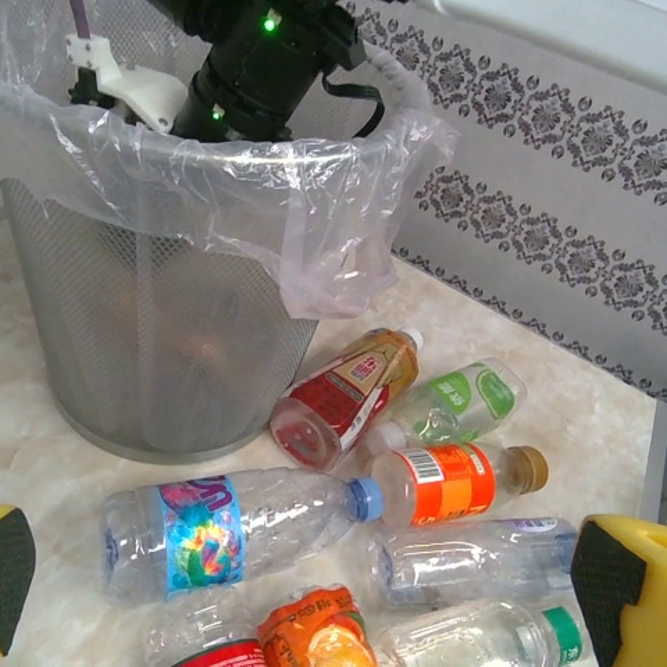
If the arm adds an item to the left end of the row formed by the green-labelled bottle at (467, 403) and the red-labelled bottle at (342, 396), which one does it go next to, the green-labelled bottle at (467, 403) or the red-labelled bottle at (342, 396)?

the red-labelled bottle

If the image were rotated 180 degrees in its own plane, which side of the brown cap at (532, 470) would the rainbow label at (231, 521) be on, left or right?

right

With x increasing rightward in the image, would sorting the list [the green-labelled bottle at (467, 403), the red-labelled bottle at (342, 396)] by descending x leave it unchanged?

yes

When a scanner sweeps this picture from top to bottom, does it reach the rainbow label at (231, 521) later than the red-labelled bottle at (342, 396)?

yes

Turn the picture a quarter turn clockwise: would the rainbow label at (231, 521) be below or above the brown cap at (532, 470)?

above

